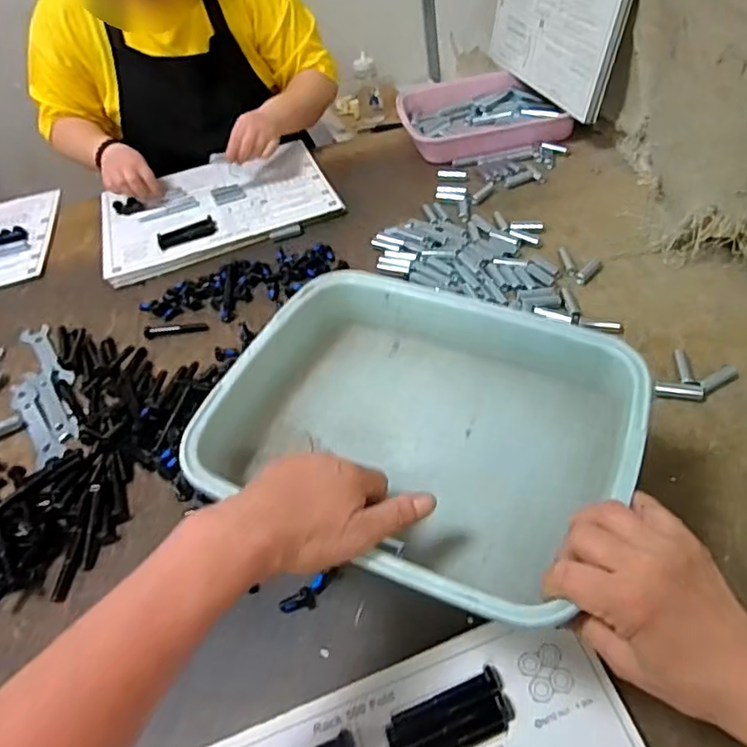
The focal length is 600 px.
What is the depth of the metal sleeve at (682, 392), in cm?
64.3
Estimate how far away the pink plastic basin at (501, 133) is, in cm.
117.0
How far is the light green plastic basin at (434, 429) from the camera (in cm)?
48.0
